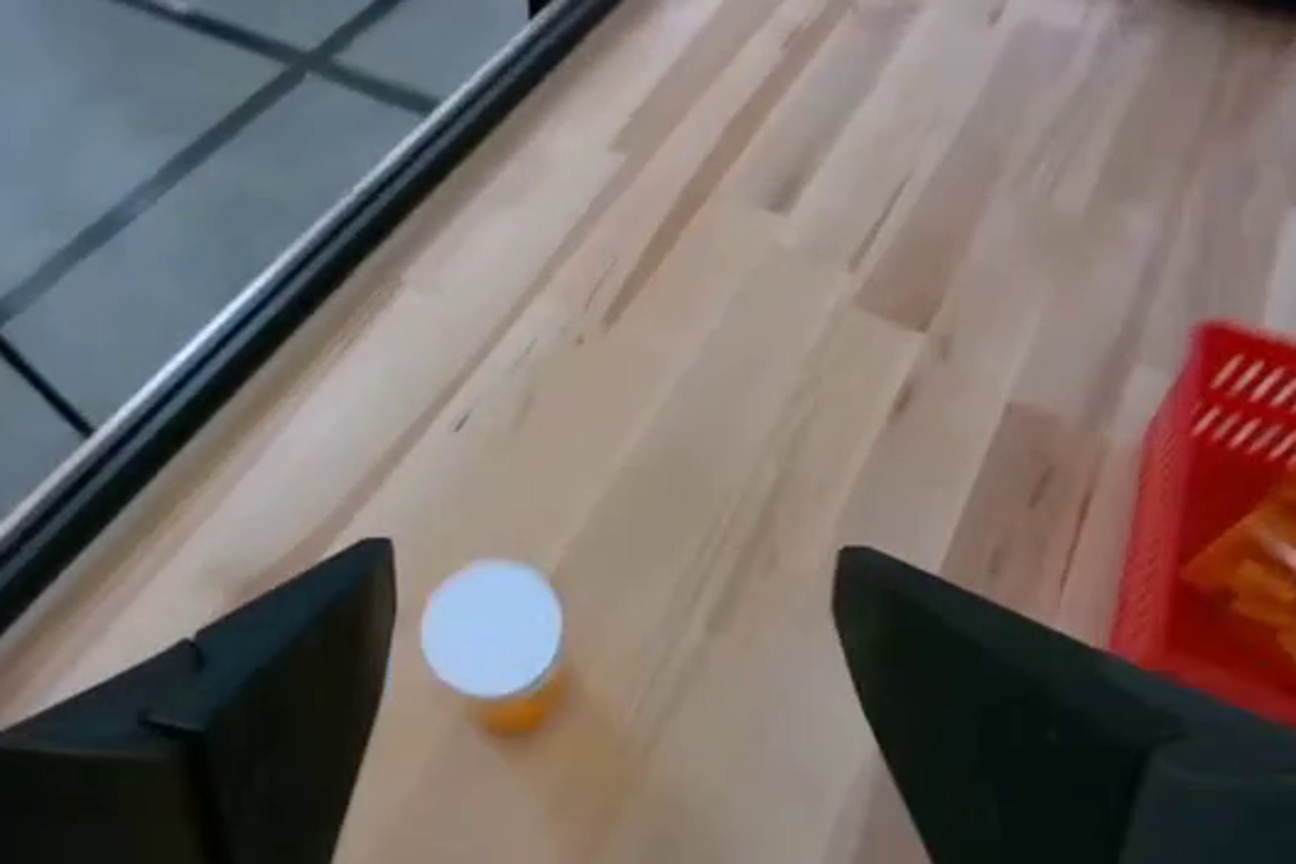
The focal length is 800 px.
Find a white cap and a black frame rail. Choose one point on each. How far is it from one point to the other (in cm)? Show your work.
White cap: pixel (492, 612), depth ≈ 25.3 cm
Black frame rail: pixel (1, 580), depth ≈ 33.3 cm
Gap in the image plane ≈ 21.4 cm
Depth gap = 33.3 - 25.3 = 8.0 cm
Straight-line distance = √(gap in the image plane² + depth gap²) = √(21.4² + 8.0²) = 22.8 cm
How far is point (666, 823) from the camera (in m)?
0.277
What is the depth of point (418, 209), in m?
0.450
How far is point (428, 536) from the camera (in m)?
0.342
